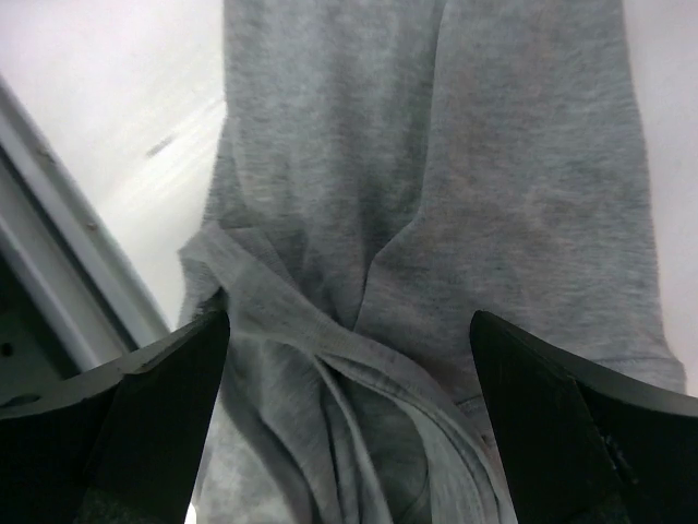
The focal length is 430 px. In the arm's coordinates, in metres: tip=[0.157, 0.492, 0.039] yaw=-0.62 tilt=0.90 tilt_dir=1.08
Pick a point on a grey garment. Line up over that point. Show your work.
Grey garment: pixel (430, 164)
Going straight down, the gripper lands at: (348, 322)
Error right in the image: about 0.030 m
Error up in the image: about 0.053 m
Image right, in the arm's axes = (cos(yaw), sin(yaw)) = (cos(-0.62), sin(-0.62)) = (0.814, -0.581)
Image up, in the arm's axes = (-sin(yaw), cos(yaw)) = (0.581, 0.814)
Move = error right * image right + error up * image up = 0.030 * (0.814, -0.581) + 0.053 * (0.581, 0.814) = (0.055, 0.026) m
Target = tip + move = (0.157, 0.492) + (0.055, 0.026) = (0.212, 0.518) m
Length of the move = sqrt(0.055^2 + 0.026^2) = 0.061 m
Lined up before moving (within 0.02 m)? 0.061 >= 0.02, so no
